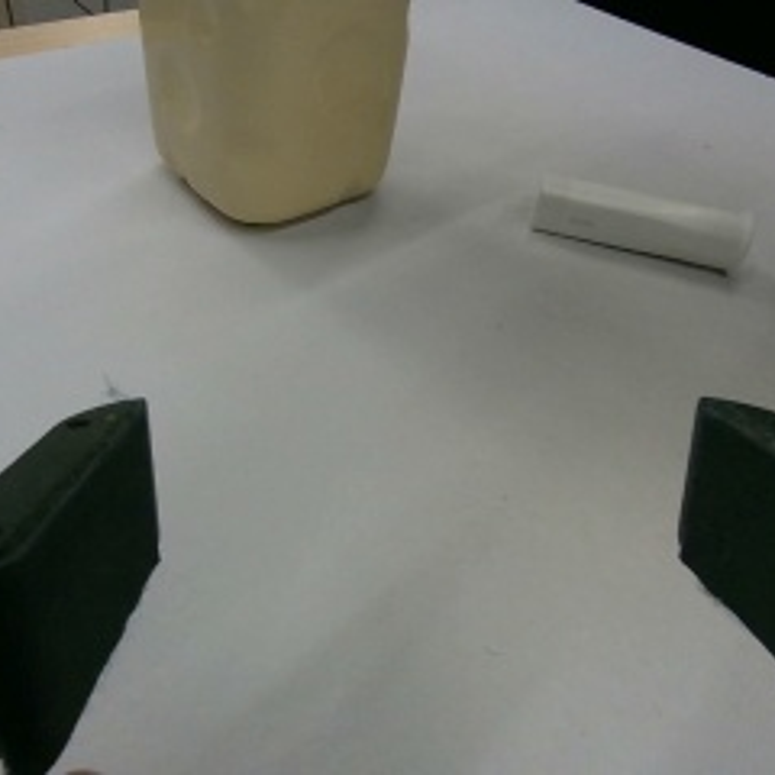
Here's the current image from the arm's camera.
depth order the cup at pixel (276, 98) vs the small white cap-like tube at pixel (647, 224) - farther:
the small white cap-like tube
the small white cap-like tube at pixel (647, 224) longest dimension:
9 centimeters
